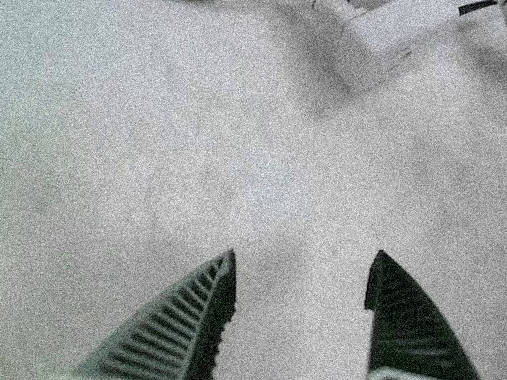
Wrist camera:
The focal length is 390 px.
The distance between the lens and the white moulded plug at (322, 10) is one hundred eighty-five millimetres.
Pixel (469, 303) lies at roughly one hundred forty-seven millimetres from the camera.
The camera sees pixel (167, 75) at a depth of one hundred ninety-seven millimetres.
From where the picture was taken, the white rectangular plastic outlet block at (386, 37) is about one hundred sixty-one millimetres away.
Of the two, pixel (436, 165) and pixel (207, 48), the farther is pixel (207, 48).
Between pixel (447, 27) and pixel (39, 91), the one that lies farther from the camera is pixel (39, 91).
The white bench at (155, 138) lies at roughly one hundred eighty-four millimetres from the camera.
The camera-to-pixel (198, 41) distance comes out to two hundred three millimetres.
